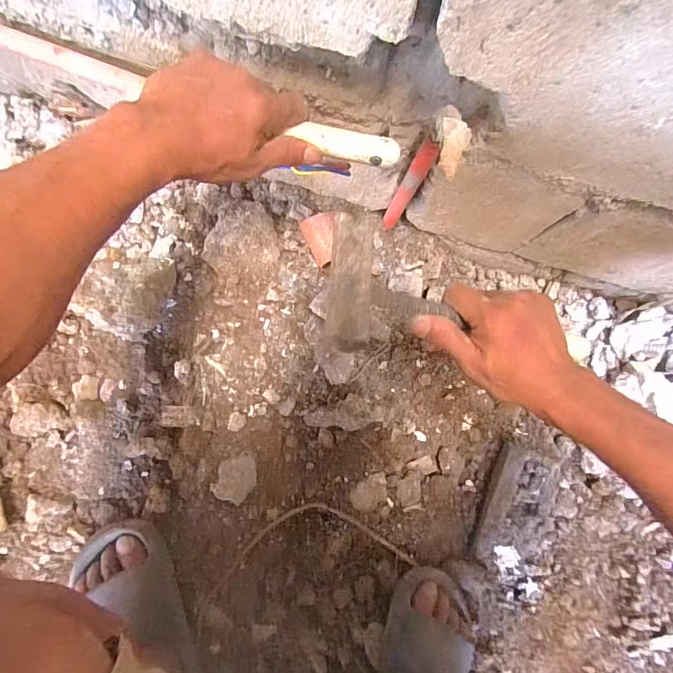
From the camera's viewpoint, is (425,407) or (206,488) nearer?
(206,488)

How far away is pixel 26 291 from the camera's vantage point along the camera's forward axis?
0.235 metres

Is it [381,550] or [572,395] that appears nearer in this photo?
[572,395]

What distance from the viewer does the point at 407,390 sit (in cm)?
67.0

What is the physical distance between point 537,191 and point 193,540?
23.66 inches

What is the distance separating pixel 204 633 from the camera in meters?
0.549

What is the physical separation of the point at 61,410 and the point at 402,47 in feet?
1.955

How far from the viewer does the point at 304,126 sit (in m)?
0.384

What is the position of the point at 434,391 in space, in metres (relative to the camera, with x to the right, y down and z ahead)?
(0.152, 0.085, 0.673)

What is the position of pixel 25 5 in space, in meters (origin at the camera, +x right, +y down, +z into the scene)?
(-0.289, -0.307, 0.402)

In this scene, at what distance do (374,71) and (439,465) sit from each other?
1.736 ft

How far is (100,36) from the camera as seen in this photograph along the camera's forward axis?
16.34 inches

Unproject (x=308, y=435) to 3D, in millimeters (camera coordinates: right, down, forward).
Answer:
(-41, 142, 622)

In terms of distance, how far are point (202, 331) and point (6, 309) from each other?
378 millimetres

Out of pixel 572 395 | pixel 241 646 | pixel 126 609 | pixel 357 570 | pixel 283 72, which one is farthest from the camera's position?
pixel 357 570

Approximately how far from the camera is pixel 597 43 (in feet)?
1.006

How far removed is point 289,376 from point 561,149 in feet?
1.332

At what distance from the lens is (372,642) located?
0.596m

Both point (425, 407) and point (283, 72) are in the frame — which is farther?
point (425, 407)

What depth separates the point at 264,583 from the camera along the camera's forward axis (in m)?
0.592

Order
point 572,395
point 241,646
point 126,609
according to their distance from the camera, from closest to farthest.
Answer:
point 572,395 → point 126,609 → point 241,646

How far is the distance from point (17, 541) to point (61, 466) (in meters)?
0.097

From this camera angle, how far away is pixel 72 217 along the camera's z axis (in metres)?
0.256
